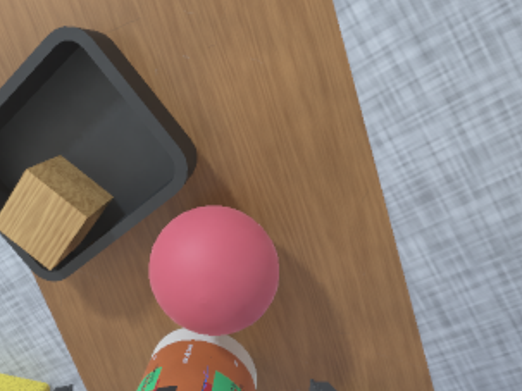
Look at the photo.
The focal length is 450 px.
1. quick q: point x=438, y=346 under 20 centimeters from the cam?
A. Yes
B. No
B. No
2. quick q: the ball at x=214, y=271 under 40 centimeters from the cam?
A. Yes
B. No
A. Yes
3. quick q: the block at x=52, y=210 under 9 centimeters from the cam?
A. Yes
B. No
B. No
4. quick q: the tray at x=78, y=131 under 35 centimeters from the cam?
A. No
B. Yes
B. Yes
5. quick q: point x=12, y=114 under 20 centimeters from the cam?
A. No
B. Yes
A. No
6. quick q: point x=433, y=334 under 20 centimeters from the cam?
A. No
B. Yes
A. No
